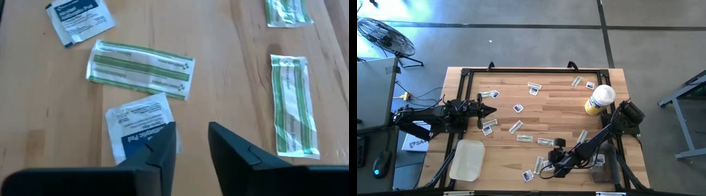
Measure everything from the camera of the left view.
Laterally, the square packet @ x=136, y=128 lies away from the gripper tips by 4.4 cm left.
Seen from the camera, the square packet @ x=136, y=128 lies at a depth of 14.2 cm.
